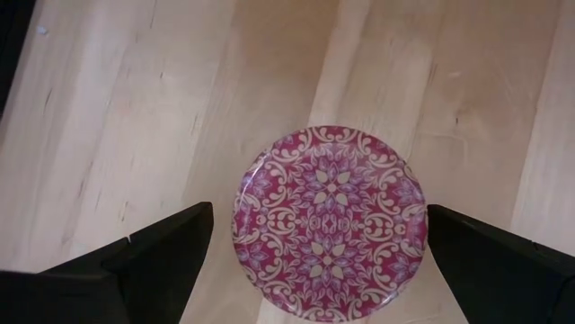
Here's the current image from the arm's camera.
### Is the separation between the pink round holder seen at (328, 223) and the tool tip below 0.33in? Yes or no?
No

